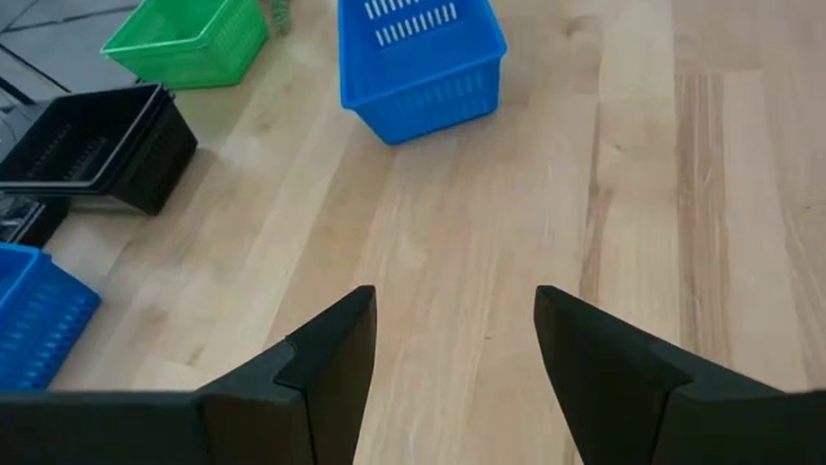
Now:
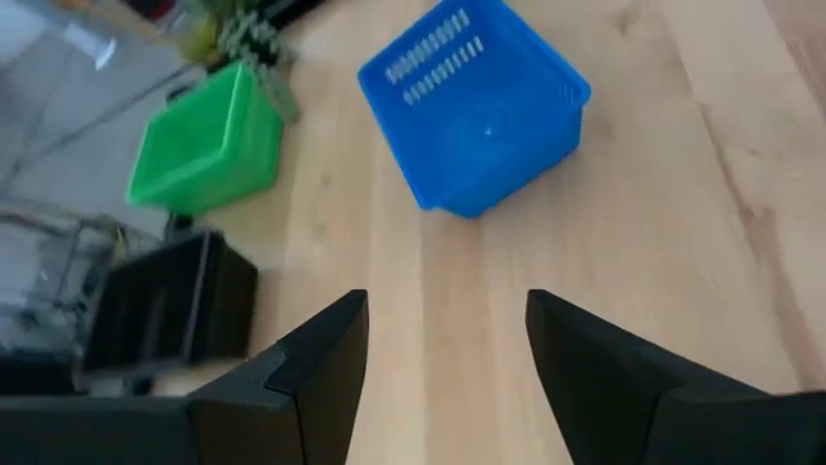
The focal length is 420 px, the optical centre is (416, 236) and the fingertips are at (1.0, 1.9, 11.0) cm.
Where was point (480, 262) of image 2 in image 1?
[383, 181]
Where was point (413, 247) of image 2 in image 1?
[335, 157]
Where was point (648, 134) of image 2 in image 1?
[552, 115]
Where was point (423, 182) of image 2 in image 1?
[354, 84]
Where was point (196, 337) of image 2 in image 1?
[110, 171]
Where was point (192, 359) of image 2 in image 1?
[102, 190]
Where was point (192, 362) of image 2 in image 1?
[101, 192]
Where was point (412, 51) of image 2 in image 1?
out of view
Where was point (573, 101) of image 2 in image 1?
[492, 52]
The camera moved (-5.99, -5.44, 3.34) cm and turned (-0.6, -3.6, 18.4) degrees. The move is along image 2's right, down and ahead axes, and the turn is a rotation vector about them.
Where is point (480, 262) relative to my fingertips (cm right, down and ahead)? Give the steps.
Match in image 1: (383, 181)
Lens distortion: small
Corrected for the turn = (383, 181) rotated by (0.6, 3.6, -18.4) degrees = (393, 186)
Shift in x = 393 - 480 = -87 px
Pixels from centre = 393 - 416 = -23 px
Depth = (focal length × move right - pixels from centre × move ahead) / shift = (420 × (-5.99) - (-23) × 3.34) / (-87) = (-2515.8 - (-76.82)) / (-87) = -2438.98 / (-87) = 28.0 cm
Right of the camera = (x - centre x) × depth / focal length = (480 - 416) × 28.0 / 420 = 4.3 cm
Down from the camera = (y - centre y) × depth / focal length = (262 - 236) × 28.0 / 420 = 1.7 cm
Offset = (right, down, depth) - fingertips = (4.3, 1.7, 28.0) - (1.0, 1.9, 11.0) = (3.3, -0.2, 17.0) cm
If I closed now, would that point be between the fingertips? no
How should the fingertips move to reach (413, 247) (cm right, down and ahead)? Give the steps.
Match in image 1: (335, 157)
Lens distortion: small
Corrected for the turn = (335, 157) rotated by (0.6, 3.6, -18.4) degrees = (340, 179)
Shift in x = 340 - 413 = -73 px
Pixels from centre = 340 - 416 = -76 px
Depth = (focal length × move right - pixels from centre × move ahead) / shift = (420 × (-5.99) - (-76) × 3.34) / (-73) = (-2515.8 - (-253.84)) / (-73) = -2261.96 / (-73) = 31.0 cm
Right of the camera = (x - centre x) × depth / focal length = (413 - 416) × 31.0 / 420 = -0.2 cm
Down from the camera = (y - centre y) × depth / focal length = (247 - 236) × 31.0 / 420 = 0.8 cm
Offset = (right, down, depth) - fingertips = (-0.2, 0.8, 31.0) - (1.0, 1.9, 11.0) = (-1.2, -1.1, 20.0) cm
If I closed now, would that point be between the fingertips? no
